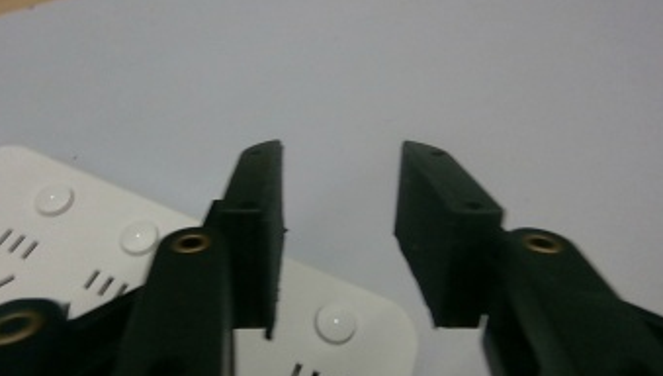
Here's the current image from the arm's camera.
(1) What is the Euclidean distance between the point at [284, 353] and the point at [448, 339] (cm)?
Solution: 7.9 centimeters
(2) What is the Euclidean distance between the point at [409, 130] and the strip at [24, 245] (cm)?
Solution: 20.0 centimeters
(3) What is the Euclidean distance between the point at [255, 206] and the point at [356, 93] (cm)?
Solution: 19.9 centimeters
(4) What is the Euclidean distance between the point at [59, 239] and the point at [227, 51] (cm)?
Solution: 16.8 centimeters
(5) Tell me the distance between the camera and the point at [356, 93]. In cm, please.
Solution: 26.9 centimeters
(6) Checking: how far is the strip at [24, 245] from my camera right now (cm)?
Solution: 16.0 centimeters
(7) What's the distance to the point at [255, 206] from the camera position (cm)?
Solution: 8.2 centimeters
